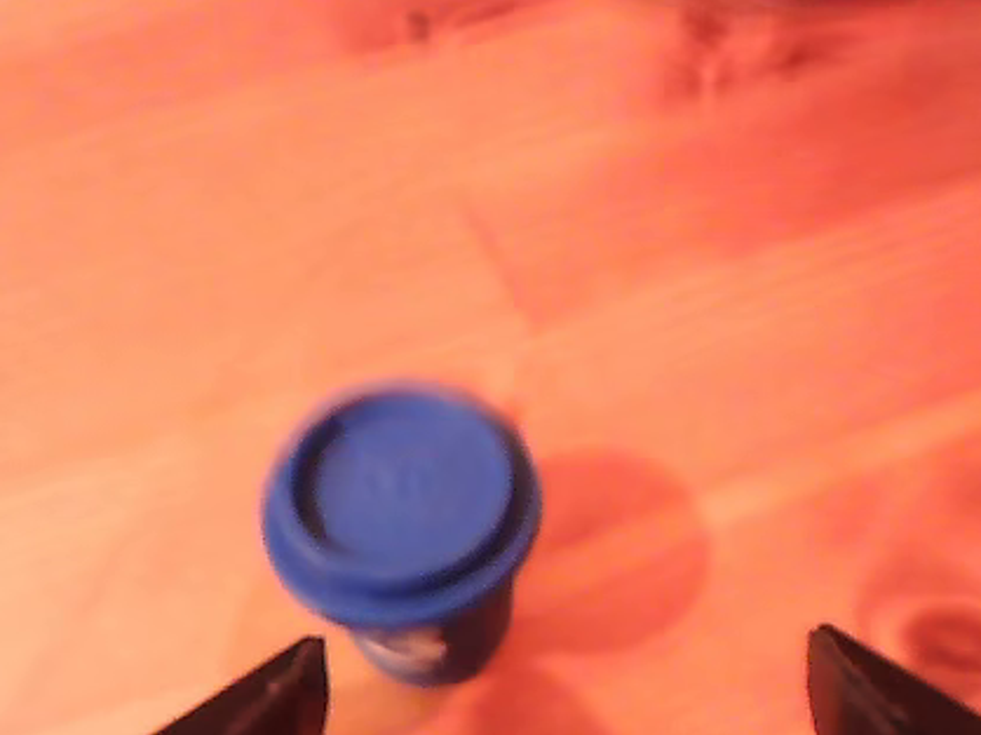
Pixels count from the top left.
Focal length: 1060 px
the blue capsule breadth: 35 millimetres.
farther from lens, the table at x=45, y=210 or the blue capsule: The table.
